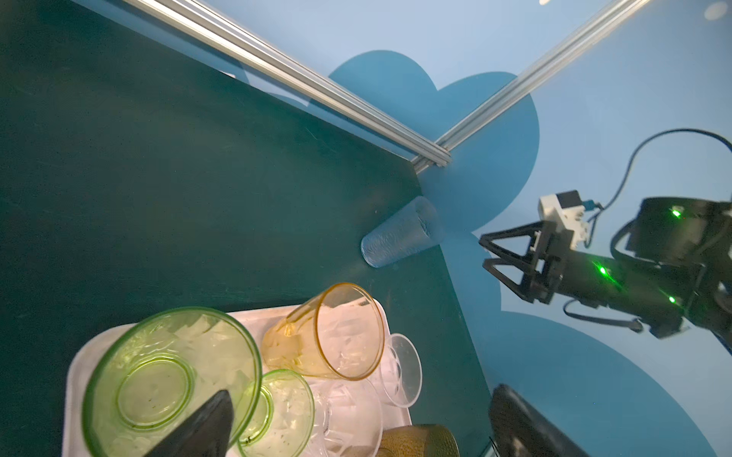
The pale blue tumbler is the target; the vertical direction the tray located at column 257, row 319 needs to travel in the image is up.
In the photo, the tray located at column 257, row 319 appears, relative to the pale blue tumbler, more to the left.
